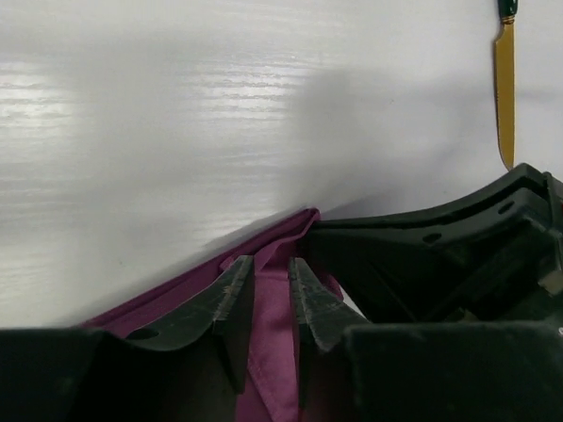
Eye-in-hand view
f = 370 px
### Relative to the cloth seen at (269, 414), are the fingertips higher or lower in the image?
Higher.

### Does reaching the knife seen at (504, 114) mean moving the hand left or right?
right

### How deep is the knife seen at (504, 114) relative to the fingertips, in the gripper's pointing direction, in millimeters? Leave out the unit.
154

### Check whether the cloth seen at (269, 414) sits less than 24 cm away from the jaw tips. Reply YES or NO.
YES.

